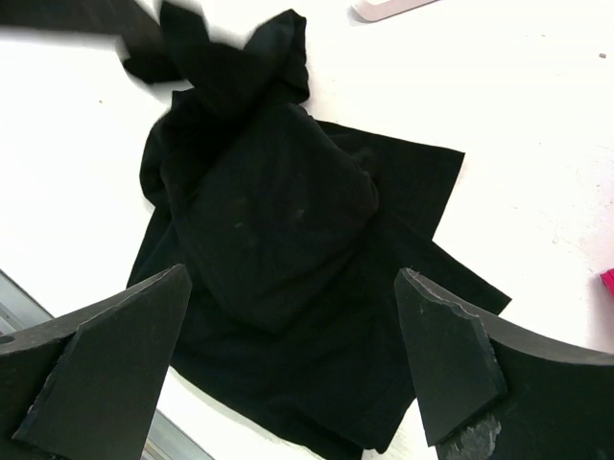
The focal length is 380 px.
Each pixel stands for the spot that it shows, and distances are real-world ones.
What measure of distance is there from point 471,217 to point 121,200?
0.34 m

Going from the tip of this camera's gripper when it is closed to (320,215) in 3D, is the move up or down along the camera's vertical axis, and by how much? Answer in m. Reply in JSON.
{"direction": "up", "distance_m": 0.032}

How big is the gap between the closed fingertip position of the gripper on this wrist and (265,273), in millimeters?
146

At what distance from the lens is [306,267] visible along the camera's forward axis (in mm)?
292

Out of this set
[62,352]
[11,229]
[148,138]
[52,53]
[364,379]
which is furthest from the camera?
[52,53]

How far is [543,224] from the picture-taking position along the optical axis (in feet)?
1.01

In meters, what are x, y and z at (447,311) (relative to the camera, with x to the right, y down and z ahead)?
(0.037, 0.020, 0.098)

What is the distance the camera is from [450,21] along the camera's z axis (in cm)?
39.6

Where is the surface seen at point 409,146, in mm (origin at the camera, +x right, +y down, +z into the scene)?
(95, -84, 351)

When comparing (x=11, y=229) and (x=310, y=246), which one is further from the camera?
(x=11, y=229)

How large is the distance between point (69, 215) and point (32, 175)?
81mm

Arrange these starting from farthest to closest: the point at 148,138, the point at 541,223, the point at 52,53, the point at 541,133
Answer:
the point at 52,53
the point at 148,138
the point at 541,133
the point at 541,223

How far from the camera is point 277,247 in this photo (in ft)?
0.96

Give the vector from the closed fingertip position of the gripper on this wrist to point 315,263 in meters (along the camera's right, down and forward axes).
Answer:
(0.012, 0.005, 0.143)

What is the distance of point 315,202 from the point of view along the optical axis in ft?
0.96

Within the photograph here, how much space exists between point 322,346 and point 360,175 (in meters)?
0.14

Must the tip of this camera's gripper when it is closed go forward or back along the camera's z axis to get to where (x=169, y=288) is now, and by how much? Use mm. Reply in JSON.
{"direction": "back", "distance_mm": 22}

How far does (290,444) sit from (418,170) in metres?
0.25

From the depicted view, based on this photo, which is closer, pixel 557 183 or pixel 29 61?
pixel 557 183

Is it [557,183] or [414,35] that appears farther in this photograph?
[414,35]

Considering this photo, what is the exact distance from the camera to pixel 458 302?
0.11m

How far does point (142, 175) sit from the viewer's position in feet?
1.22

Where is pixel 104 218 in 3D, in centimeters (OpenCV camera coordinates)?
(-20.8, -1.8, 38.3)

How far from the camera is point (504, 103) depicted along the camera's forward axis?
35.1cm

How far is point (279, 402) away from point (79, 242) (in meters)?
0.26

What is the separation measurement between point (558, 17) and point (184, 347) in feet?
1.56

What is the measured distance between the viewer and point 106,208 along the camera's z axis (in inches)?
15.20
